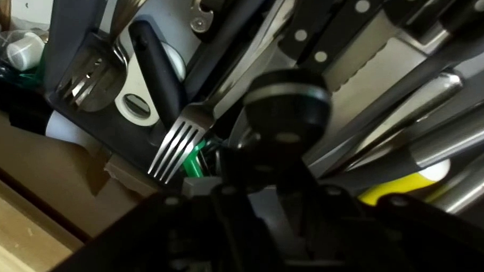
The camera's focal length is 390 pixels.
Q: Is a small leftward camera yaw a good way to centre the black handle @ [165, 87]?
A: yes
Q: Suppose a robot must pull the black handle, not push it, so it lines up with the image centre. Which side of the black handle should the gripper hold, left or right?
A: right
